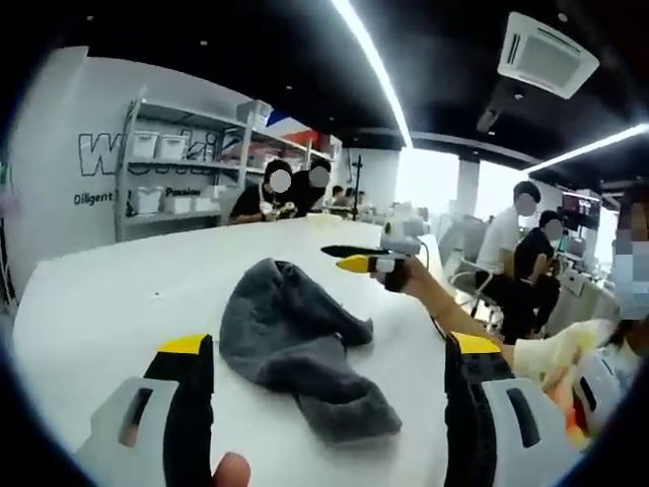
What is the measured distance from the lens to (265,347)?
0.275 meters

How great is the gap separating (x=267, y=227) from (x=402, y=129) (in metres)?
3.825

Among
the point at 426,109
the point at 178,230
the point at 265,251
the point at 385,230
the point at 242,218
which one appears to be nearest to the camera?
the point at 385,230

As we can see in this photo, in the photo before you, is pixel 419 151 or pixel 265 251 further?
pixel 419 151

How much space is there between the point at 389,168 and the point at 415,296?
5.904 m

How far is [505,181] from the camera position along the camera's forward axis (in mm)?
4040

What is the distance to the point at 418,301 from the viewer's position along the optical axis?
497 mm

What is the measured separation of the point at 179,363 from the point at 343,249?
0.367m

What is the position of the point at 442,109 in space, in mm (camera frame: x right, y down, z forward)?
(2149, -2519, 3027)

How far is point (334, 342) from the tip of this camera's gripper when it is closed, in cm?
17.7

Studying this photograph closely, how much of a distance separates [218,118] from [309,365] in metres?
2.611

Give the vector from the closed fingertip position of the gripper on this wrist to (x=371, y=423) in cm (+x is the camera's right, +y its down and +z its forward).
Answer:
(3.8, 9.6, 0.3)

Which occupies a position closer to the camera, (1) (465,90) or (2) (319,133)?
(1) (465,90)

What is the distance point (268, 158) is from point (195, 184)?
1120mm

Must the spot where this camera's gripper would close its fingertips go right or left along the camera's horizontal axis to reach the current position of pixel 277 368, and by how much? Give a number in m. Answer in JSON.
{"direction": "left", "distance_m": 0.049}

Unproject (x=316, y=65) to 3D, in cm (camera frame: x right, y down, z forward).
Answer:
(-15.3, -249.0, 224.5)

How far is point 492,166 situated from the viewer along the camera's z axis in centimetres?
421.2

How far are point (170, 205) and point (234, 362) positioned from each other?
2307 millimetres

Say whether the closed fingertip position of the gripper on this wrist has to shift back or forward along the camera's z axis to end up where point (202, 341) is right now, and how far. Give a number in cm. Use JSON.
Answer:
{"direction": "back", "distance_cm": 3.6}

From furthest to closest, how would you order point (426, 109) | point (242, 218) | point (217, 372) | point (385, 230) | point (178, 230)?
point (426, 109) > point (178, 230) > point (242, 218) > point (385, 230) > point (217, 372)

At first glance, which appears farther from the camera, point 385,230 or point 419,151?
point 419,151

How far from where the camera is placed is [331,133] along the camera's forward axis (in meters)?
5.030

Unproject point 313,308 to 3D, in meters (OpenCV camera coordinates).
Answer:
(-0.021, 0.097, 0.310)

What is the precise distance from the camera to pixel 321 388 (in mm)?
171

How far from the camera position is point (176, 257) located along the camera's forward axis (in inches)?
23.07

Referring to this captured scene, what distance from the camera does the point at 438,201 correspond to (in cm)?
507.4

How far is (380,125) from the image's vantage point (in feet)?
14.549
